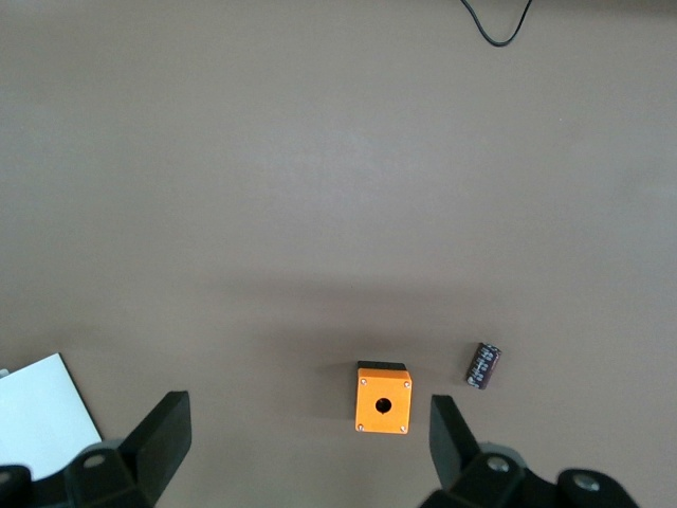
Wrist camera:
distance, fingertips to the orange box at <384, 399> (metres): 0.435
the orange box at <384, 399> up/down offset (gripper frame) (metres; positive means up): -0.187
